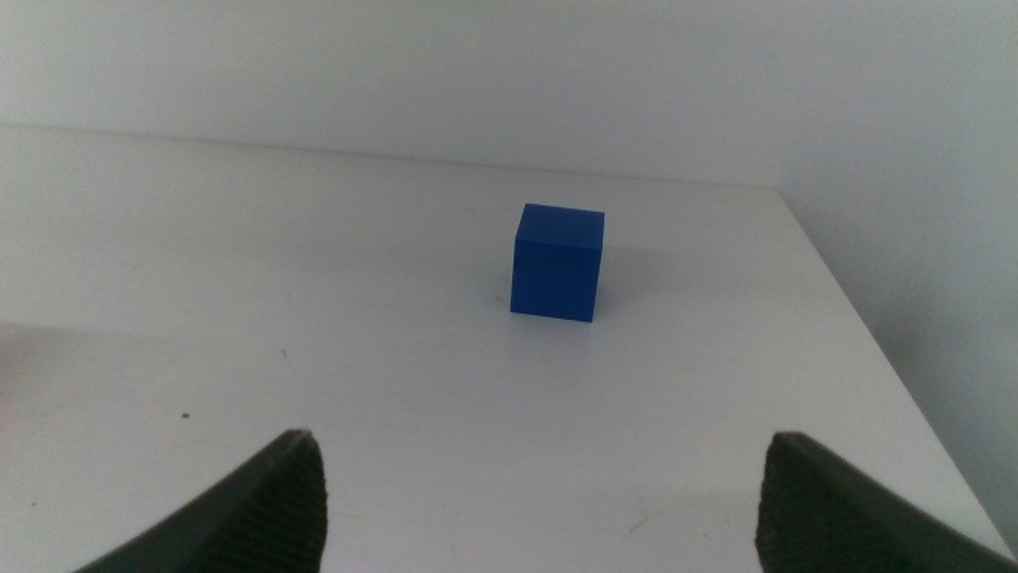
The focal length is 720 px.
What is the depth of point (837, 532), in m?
0.094
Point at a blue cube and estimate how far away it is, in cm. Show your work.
Location: (560, 233)
Edges: (549, 315), (563, 208)
Apparent span = √((563 - 549)² + (315 - 208)²) = 108 px
Real span ≈ 6.9 cm
Depth = focal length × real span / apparent span = 720 × 6.9 / 108 = 46.0 cm
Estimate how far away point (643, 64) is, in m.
0.604
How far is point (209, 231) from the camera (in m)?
0.505
